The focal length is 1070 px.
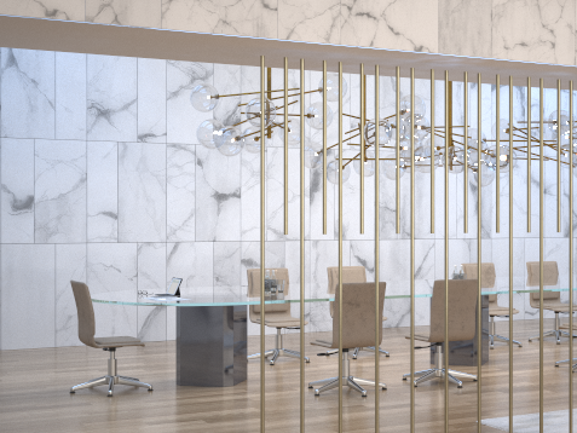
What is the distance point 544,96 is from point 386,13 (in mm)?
10884

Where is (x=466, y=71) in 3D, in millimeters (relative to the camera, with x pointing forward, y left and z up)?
(6476, -1084, 882)

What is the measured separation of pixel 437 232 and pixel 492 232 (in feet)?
3.22

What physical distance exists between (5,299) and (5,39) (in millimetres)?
7631

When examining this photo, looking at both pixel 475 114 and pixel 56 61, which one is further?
pixel 475 114

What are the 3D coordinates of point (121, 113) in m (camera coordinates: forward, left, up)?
(13.54, 2.05, 1.28)

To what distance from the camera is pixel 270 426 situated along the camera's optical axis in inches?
318

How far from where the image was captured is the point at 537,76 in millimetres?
7021

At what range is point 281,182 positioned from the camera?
14430 millimetres

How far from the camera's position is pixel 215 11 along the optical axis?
553cm

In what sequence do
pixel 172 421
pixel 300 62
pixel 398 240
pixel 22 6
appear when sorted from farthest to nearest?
pixel 398 240 > pixel 172 421 > pixel 300 62 > pixel 22 6

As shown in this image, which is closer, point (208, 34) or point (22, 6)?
point (22, 6)

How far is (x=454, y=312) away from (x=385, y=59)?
13.2 feet

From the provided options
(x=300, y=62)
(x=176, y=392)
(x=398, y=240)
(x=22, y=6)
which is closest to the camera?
(x=22, y=6)

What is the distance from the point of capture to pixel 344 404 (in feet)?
29.3

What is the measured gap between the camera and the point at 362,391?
9338mm

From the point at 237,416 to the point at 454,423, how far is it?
1.70 meters

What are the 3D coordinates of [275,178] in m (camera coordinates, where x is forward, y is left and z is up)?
(14.40, 0.17, 0.51)

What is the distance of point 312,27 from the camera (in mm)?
5750

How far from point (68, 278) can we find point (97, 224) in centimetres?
74

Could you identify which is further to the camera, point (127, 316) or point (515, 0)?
point (127, 316)

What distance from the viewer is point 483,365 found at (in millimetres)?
11143

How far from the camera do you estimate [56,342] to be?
43.3ft
